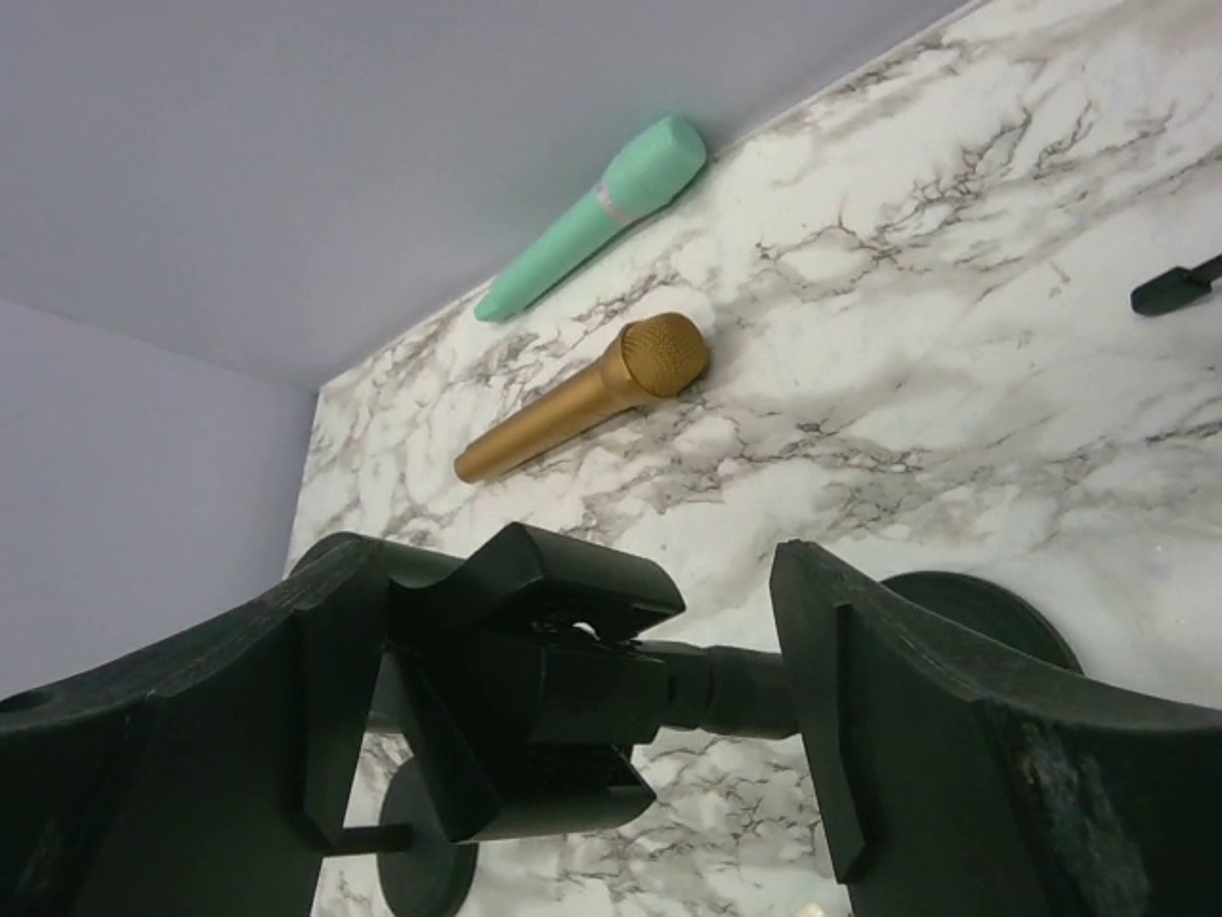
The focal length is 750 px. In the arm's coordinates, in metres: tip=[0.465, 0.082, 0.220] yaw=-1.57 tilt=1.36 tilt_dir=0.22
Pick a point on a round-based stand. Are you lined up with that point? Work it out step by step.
Round-based stand: at (965, 600)
Where the gripper would land, going straight down: (585, 561)
Offset right in the picture ≈ -0.001 m
Offset up in the picture ≈ 0.022 m, after correcting for the viewing angle (in raw pixels, the point is below the landing spot)
Picture right, in the arm's axes = (cos(yaw), sin(yaw)) = (cos(-1.57), sin(-1.57)) = (0.001, -1.000)
Picture up, in the arm's axes = (-sin(yaw), cos(yaw)) = (1.000, 0.001)
Move = offset right · picture right + offset up · picture up = -0.001 · (0.001, -1.000) + 0.022 · (1.000, 0.001) = (0.022, 0.001) m
Target = tip + move = (0.465, 0.082) + (0.022, 0.001) = (0.487, 0.083) m
Length of the move = √(0.022² + 0.001²) = 0.022 m
Lined up (within 0.02 m)? 0.022 ≥ 0.02, so no
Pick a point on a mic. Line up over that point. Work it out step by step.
Mic: at (655, 358)
Where the gripper would land, going straight down: (585, 561)
Offset right in the picture ≈ -0.131 m, after correcting for the viewing angle (in raw pixels, the point is right of the landing spot)
Offset up in the picture ≈ 0.175 m
Picture right, in the arm's axes = (cos(yaw), sin(yaw)) = (cos(-1.57), sin(-1.57)) = (0.001, -1.000)
Picture up, in the arm's axes = (-sin(yaw), cos(yaw)) = (1.000, 0.001)
Move = offset right · picture right + offset up · picture up = -0.131 · (0.001, -1.000) + 0.175 · (1.000, 0.001) = (0.175, 0.131) m
Target = tip + move = (0.465, 0.082) + (0.175, 0.131) = (0.640, 0.213) m
Length of the move = √(0.175² + 0.131²) = 0.219 m
Already lined up (within 0.02 m)? 0.219 ≥ 0.02, so no
